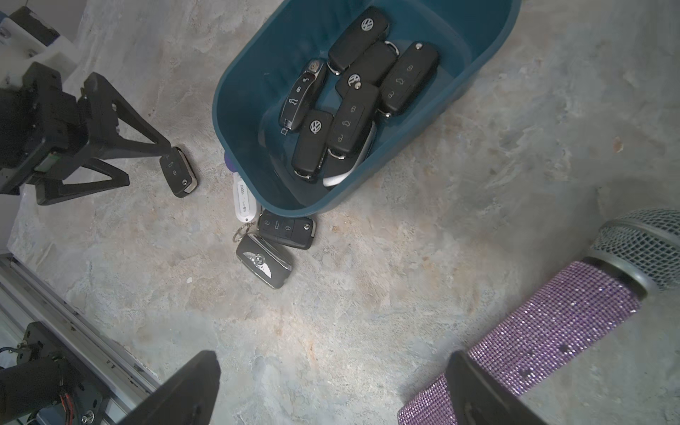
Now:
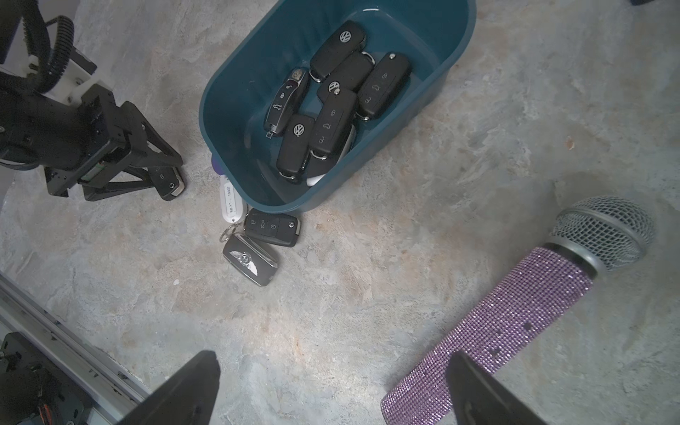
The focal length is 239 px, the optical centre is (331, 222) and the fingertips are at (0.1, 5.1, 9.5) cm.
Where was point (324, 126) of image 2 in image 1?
[344, 124]
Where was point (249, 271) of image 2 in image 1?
[262, 273]
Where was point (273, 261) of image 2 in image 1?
[287, 263]
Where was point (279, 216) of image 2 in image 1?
[294, 218]
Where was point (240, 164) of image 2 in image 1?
[253, 162]
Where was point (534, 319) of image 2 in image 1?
[572, 341]
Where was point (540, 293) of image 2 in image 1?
[579, 313]
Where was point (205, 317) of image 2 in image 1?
[218, 317]
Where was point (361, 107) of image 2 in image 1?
[383, 103]
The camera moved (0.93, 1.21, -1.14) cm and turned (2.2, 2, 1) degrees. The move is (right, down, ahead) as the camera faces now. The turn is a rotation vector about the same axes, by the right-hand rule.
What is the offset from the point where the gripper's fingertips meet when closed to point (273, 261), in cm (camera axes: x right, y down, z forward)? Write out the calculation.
In image 1: (287, 263)
Lens distortion: small
Without the rotation = (287, 263) rotated by (-2.2, -2, -1) degrees = (279, 274)
Disparity in y = 274 - 261 = 13 px
Pixels from centre = 274 - 222 = 52 px
Depth = (focal length * move down - pixels from centre * move ahead) / disparity = (239 * 1.21 - 52 * (-1.14)) / 13 = (289.19 - (-59.28)) / 13 = 348.47 / 13 = 26.8 cm
Right of the camera ≈ -6.5 cm
Down from the camera ≈ 4.1 cm
From the fingertips = (right, down, depth) - fingertips = (-6.5, 4.1, 26.8) - (0.1, 5.1, 9.5) = (-6.6, -1.0, 17.3) cm
Would closing now pinch that exact spot? no
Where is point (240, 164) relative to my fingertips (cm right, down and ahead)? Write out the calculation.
In image 1: (253, 162)
Lens distortion: small
Without the rotation = (253, 162) rotated by (-2.2, -2, -1) degrees = (243, 172)
Disparity in y = 172 - 164 = 8 px, too small to triangulate
Depth by eye ≈ 26.0 cm
Right of the camera ≈ -9.9 cm
Down from the camera ≈ -5.9 cm
From the fingertips = (right, down, depth) - fingertips = (-9.9, -5.9, 26.0) - (0.1, 5.1, 9.5) = (-10.0, -11.0, 16.5) cm
Would closing now pinch that exact spot? no
